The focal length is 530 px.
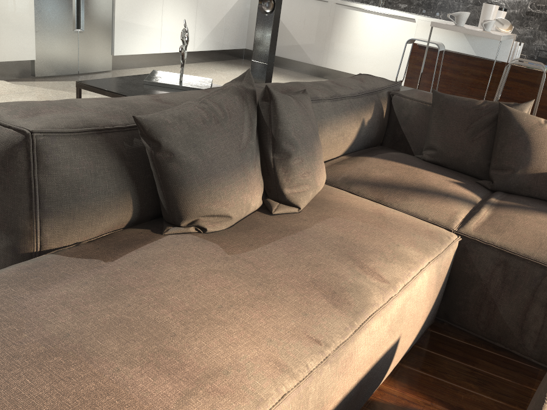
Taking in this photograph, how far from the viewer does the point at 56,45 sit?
4.72 meters

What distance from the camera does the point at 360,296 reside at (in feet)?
4.32

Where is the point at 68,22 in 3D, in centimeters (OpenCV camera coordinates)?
(-171, -154, 475)

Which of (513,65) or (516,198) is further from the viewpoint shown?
(513,65)

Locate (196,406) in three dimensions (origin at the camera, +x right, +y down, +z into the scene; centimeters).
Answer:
(-13, 34, 93)

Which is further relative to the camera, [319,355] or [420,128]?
[420,128]

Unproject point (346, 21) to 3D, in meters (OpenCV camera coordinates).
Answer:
(0.92, -2.32, 6.72)

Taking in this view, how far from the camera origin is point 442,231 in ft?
5.88

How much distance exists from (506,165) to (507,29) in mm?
4608

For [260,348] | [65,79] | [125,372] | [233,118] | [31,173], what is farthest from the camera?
[65,79]

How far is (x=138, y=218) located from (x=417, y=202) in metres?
1.02

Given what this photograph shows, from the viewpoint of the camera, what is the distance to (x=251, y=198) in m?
1.59

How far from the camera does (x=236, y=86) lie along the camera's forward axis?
1.62 meters

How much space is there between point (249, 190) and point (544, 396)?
0.93m

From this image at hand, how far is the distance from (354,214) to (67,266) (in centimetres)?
88

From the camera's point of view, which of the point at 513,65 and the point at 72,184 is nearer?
the point at 72,184

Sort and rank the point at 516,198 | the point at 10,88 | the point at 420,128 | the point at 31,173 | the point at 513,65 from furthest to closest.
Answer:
1. the point at 513,65
2. the point at 10,88
3. the point at 420,128
4. the point at 516,198
5. the point at 31,173

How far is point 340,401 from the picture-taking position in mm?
1212

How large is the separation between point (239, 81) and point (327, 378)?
37.4 inches

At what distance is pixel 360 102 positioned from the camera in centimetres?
247

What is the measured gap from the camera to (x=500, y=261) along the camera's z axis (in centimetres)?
175

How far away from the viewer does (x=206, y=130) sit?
145 centimetres

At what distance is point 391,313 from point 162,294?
58cm
